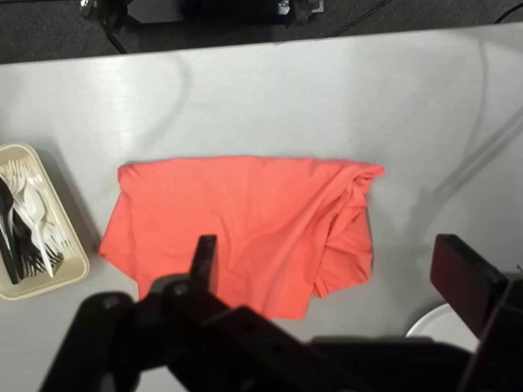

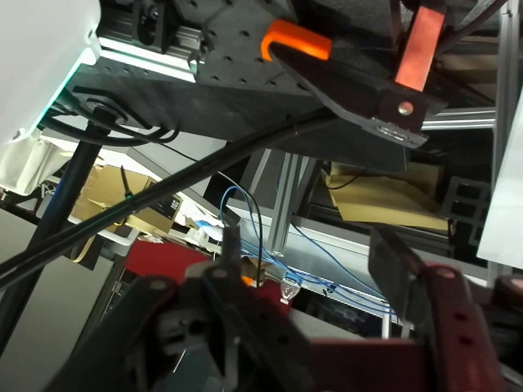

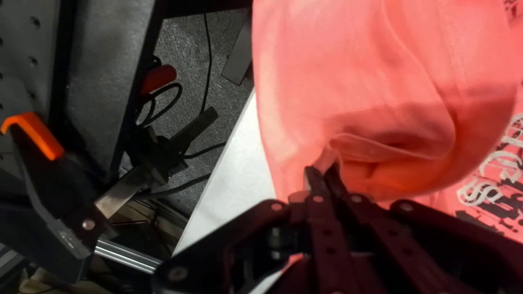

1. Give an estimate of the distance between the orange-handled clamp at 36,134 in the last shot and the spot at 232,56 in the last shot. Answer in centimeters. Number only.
88.6
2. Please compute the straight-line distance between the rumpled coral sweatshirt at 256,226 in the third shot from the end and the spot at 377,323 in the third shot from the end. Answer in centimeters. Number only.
27.9
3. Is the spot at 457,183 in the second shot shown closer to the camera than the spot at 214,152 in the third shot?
nope
